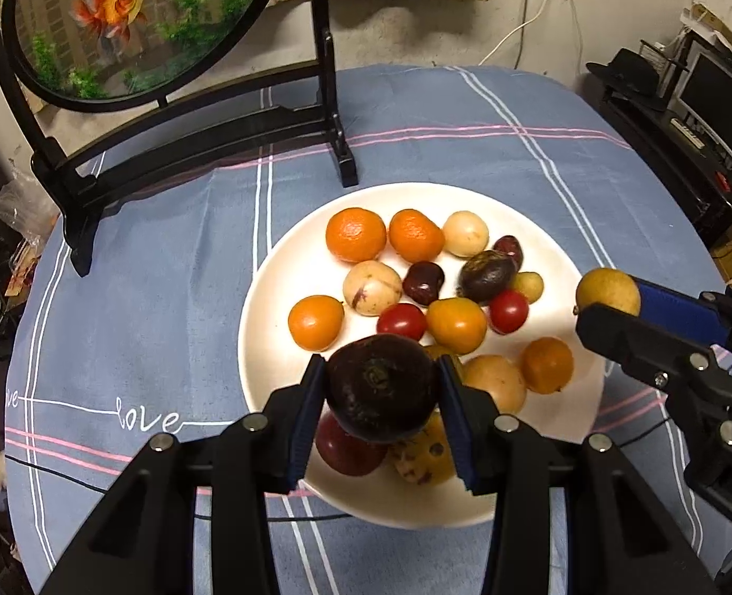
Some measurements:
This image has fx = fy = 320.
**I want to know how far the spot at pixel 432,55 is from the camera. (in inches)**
30.9 in

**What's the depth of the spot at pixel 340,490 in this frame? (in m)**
0.157 m

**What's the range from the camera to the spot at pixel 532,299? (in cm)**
21.9 cm

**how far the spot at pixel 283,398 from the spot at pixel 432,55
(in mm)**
1067 mm

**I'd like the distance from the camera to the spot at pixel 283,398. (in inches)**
3.7 in

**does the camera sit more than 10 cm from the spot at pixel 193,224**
yes

